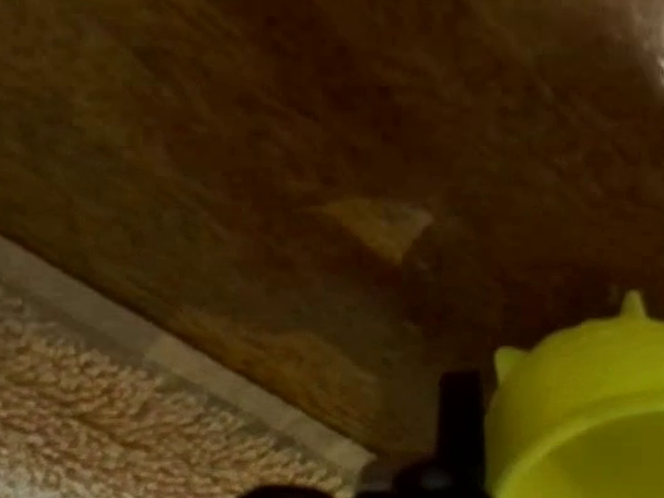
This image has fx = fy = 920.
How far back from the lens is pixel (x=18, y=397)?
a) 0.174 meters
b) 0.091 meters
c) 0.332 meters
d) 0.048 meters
a
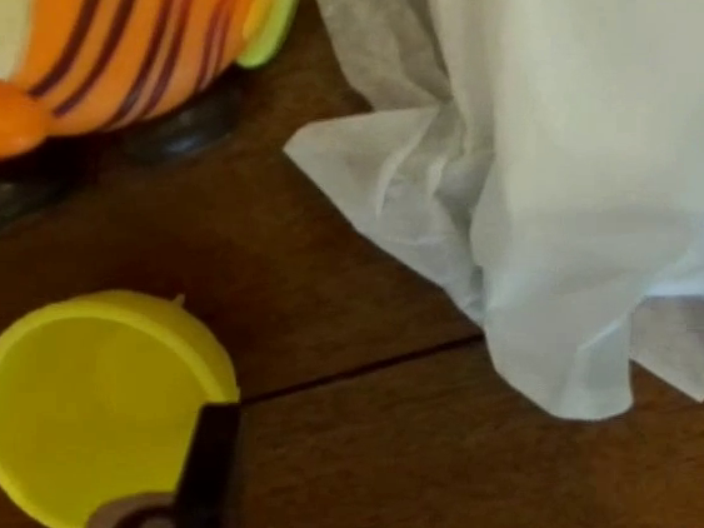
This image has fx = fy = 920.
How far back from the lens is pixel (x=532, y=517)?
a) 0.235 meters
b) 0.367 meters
a
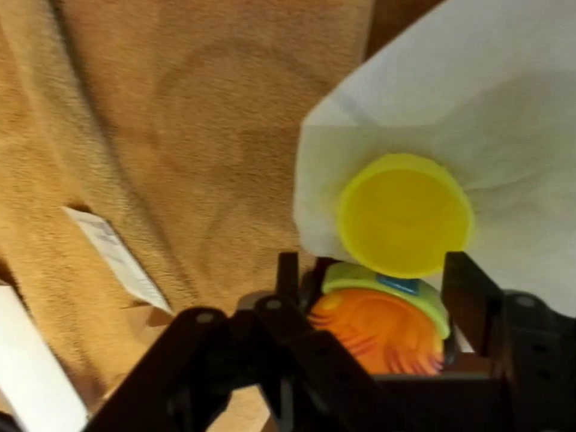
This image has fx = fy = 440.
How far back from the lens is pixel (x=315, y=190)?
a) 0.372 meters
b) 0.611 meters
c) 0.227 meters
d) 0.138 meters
c
